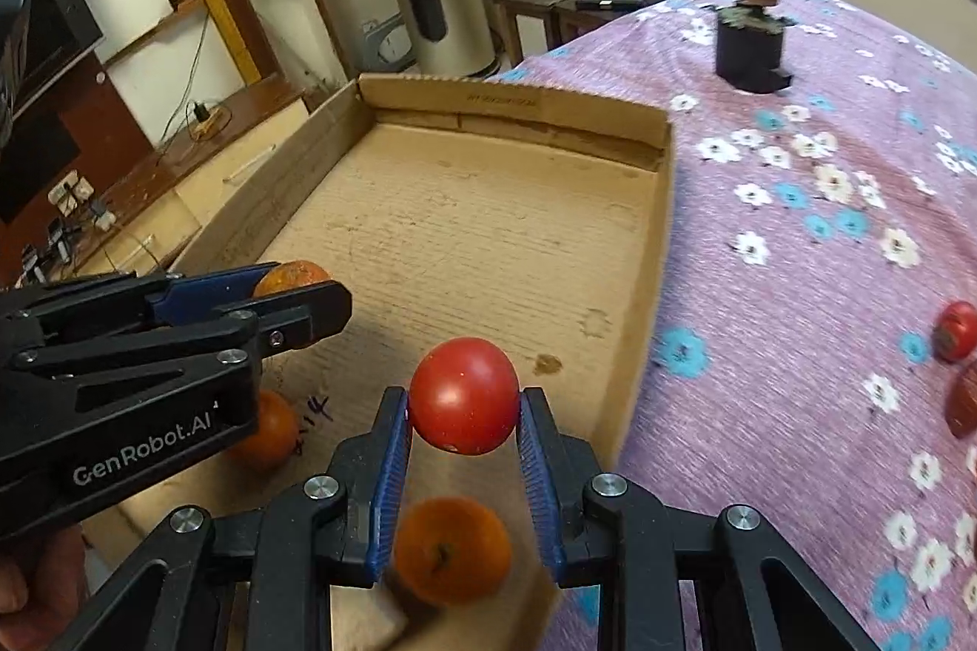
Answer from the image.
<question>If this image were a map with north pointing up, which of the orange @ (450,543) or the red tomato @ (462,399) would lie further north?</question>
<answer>The red tomato</answer>
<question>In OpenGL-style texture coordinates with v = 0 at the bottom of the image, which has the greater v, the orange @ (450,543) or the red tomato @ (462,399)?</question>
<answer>The red tomato</answer>
